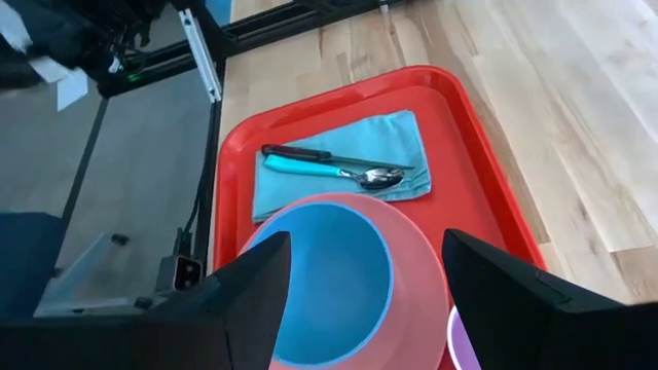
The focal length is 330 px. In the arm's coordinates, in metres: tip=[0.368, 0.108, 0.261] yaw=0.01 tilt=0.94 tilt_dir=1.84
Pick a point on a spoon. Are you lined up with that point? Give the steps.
Spoon: at (377, 179)
Where the gripper would land if lowered vertically: (435, 335)
Offset right in the picture ≈ -0.041 m
Offset up in the picture ≈ 0.179 m
Picture right, in the arm's axes = (cos(yaw), sin(yaw)) = (cos(0.01), sin(0.01)) = (1.000, 0.010)
Picture up, in the arm's axes = (-sin(yaw), cos(yaw)) = (-0.010, 1.000)
Move = offset right * picture right + offset up * picture up = -0.041 * (1.000, 0.010) + 0.179 * (-0.010, 1.000) = (-0.043, 0.179) m
Target = tip + move = (0.368, 0.108) + (-0.043, 0.179) = (0.325, 0.287) m
Distance to move = sqrt((-0.043)^2 + 0.179^2) = 0.184 m
Lined up (within 0.02 m)? 0.184 >= 0.02, so no
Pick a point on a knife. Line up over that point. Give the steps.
Knife: at (289, 152)
Where the gripper would land if lowered vertically: (435, 335)
Offset right in the picture ≈ -0.161 m
Offset up in the picture ≈ 0.242 m
Picture right, in the arm's axes = (cos(yaw), sin(yaw)) = (cos(0.01), sin(0.01)) = (1.000, 0.010)
Picture up, in the arm's axes = (-sin(yaw), cos(yaw)) = (-0.010, 1.000)
Move = offset right * picture right + offset up * picture up = -0.161 * (1.000, 0.010) + 0.242 * (-0.010, 1.000) = (-0.163, 0.240) m
Target = tip + move = (0.368, 0.108) + (-0.163, 0.240) = (0.205, 0.348) m
Distance to move = sqrt((-0.163)^2 + 0.240^2) = 0.290 m
Lined up before moving (within 0.02 m)? 0.290 >= 0.02, so no
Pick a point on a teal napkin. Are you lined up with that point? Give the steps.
Teal napkin: at (380, 139)
Where the gripper would land if lowered vertically: (435, 335)
Offset right in the picture ≈ -0.034 m
Offset up in the picture ≈ 0.239 m
Picture right, in the arm's axes = (cos(yaw), sin(yaw)) = (cos(0.01), sin(0.01)) = (1.000, 0.010)
Picture up, in the arm's axes = (-sin(yaw), cos(yaw)) = (-0.010, 1.000)
Move = offset right * picture right + offset up * picture up = -0.034 * (1.000, 0.010) + 0.239 * (-0.010, 1.000) = (-0.036, 0.239) m
Target = tip + move = (0.368, 0.108) + (-0.036, 0.239) = (0.332, 0.347) m
Distance to move = sqrt((-0.036)^2 + 0.239^2) = 0.242 m
Lined up (within 0.02 m)? 0.242 >= 0.02, so no
